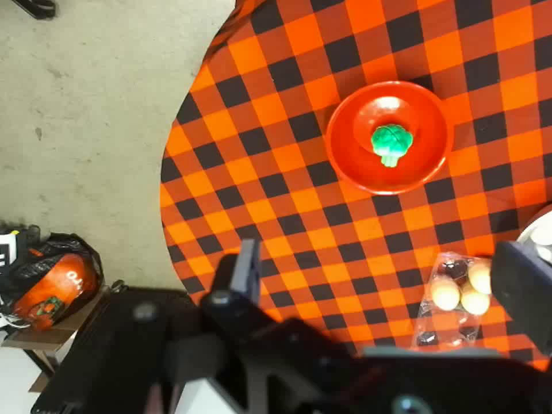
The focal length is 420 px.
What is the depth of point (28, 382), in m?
1.80
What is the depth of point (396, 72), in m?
0.56
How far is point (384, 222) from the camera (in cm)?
70.3
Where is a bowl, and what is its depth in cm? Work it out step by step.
Position in the image: (430, 146)
Endpoints: (327, 152), (447, 124)
Span in pixels = √((447 - 327)² + (152 - 124)²) = 123 px
True span ≈ 16.0 cm
Distance from the camera = focal length · true span / span in pixels = 420 · 16.0 / 123 = 54.6 cm
